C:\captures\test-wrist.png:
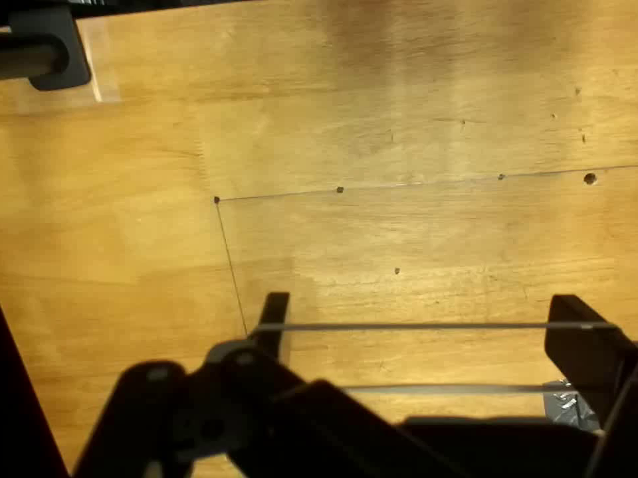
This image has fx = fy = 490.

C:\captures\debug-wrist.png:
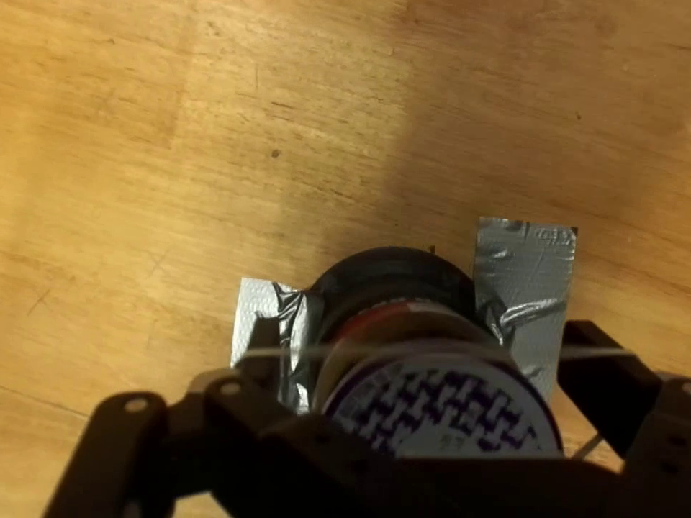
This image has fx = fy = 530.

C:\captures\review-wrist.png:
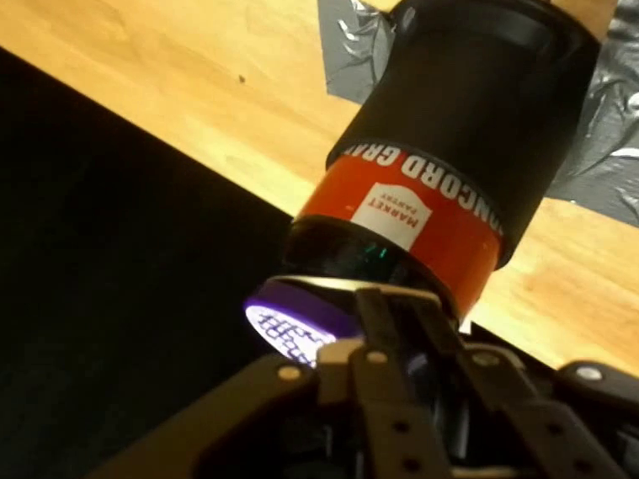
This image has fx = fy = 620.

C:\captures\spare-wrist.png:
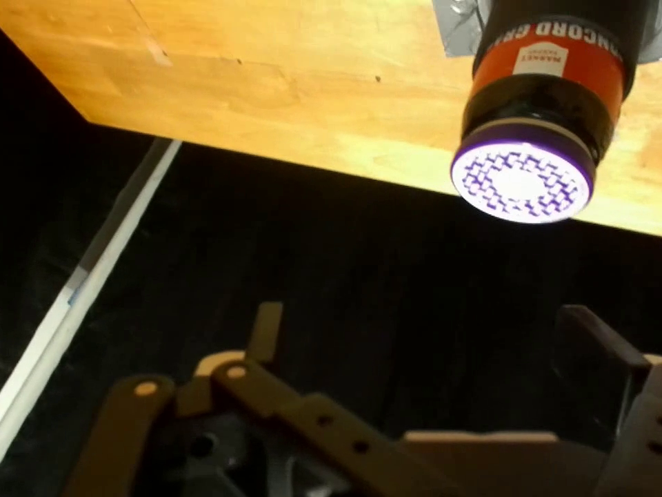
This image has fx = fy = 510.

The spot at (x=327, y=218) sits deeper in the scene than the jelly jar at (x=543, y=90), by 0.619 m.
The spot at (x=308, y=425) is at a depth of 0.089 m.
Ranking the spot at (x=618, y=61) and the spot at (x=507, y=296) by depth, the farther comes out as the spot at (x=507, y=296).
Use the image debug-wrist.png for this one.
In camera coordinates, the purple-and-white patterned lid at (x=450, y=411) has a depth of 0.141 m.
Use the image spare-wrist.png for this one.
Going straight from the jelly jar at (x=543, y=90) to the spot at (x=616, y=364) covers 0.141 m.
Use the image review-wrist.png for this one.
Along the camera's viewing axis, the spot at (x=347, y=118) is 0.336 m out.
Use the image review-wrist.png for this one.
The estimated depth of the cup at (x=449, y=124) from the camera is 0.213 m.
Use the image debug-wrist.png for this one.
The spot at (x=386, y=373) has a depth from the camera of 0.138 m.
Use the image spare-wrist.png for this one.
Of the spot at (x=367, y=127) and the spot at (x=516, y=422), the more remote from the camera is the spot at (x=516, y=422).
